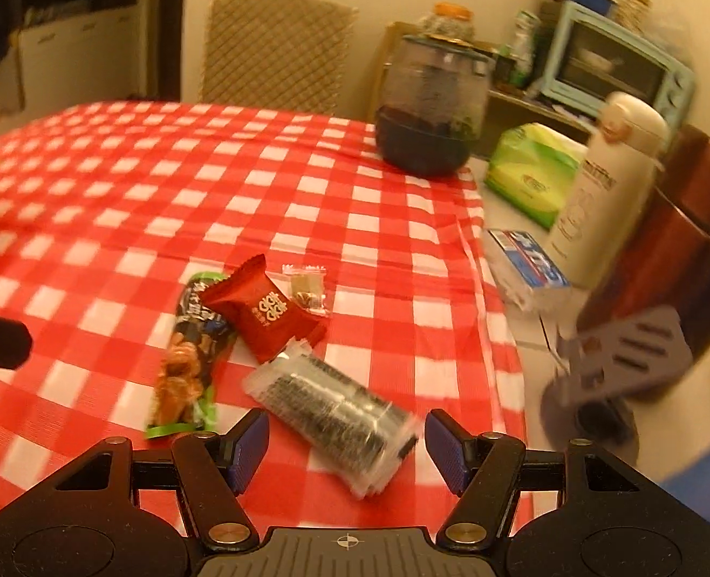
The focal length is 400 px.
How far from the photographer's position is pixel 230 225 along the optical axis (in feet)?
1.07

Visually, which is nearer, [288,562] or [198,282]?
[288,562]

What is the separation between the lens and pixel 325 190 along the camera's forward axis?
1.301ft

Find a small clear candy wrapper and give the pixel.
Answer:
(308, 290)

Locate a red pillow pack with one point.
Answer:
(265, 314)

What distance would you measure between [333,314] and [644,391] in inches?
9.75

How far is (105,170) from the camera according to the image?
380 mm

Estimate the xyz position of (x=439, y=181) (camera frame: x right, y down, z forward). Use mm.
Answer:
(101, -129, 464)

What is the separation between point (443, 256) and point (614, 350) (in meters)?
0.17

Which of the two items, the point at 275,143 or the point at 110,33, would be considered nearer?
the point at 275,143

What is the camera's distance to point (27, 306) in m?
0.22

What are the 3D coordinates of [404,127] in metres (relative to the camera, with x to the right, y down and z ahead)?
(0.056, -0.183, 0.431)

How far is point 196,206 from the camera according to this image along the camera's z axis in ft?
1.12

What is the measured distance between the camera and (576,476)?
67mm

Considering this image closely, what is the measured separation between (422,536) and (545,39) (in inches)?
48.28

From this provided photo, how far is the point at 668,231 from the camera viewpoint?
0.21 meters

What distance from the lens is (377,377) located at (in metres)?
0.23

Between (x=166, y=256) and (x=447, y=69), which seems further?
(x=447, y=69)

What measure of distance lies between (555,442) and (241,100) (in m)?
1.19
